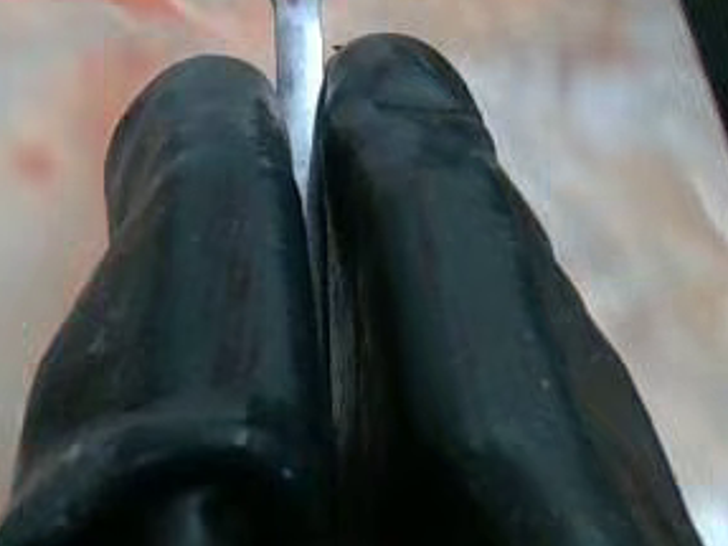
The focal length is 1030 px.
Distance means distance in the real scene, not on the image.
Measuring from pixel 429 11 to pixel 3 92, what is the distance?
133 mm

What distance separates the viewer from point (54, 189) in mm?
237

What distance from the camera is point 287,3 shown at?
10.5 cm

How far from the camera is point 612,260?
24.0cm

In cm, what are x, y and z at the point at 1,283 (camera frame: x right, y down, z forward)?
(-7.9, 0.2, 21.3)

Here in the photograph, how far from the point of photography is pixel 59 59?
0.909 ft

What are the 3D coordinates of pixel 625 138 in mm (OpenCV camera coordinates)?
(68, -36, 275)

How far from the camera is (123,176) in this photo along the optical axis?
0.276 feet

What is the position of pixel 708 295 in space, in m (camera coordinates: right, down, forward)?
(0.076, 0.005, 0.234)

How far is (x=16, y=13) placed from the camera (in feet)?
0.961

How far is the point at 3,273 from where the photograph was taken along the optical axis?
0.704ft

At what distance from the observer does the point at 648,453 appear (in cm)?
7.6

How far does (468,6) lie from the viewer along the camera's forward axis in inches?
12.58

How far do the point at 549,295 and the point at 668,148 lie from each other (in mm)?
216
